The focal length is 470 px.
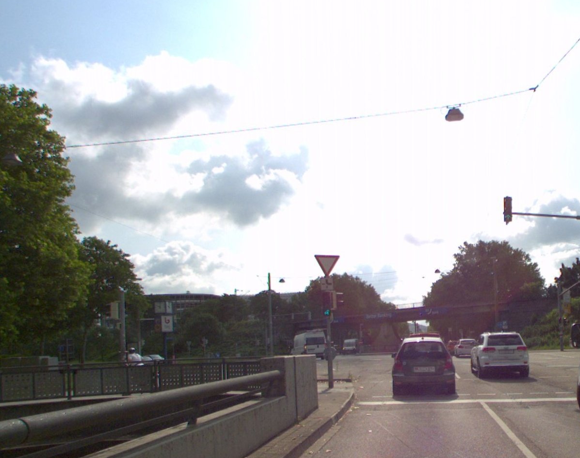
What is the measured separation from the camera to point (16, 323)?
83.9ft

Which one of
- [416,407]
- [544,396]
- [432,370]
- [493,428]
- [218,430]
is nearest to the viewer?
[218,430]

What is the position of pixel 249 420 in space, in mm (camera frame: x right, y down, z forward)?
(-489, 2281, 5733)

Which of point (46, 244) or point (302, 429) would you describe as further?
point (46, 244)

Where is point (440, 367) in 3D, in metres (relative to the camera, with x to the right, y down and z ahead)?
(4.08, 3.66, 12.08)

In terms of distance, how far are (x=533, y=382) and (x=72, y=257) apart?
24102 mm

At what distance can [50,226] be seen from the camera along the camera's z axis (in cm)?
2940

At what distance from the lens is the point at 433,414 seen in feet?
26.5

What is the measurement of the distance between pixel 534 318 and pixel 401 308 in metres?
24.3

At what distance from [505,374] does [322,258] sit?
26.4ft

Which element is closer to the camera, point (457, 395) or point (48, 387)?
point (457, 395)

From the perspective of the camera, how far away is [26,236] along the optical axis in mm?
26880

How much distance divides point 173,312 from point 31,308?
14.4 meters

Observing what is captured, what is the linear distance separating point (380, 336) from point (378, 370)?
178ft

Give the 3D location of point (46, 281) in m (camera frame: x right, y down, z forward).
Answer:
(-11.60, 2.93, 27.73)

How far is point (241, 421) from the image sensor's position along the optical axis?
220 inches

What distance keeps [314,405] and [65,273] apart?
79.4ft

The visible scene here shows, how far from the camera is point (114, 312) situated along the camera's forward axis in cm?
6038

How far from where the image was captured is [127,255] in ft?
215

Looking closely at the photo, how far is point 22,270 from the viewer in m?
27.6

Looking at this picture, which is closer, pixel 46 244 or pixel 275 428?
pixel 275 428

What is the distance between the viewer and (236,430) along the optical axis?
17.6 feet

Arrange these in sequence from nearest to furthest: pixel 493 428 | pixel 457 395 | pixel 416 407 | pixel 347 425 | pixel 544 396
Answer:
pixel 493 428, pixel 347 425, pixel 416 407, pixel 544 396, pixel 457 395
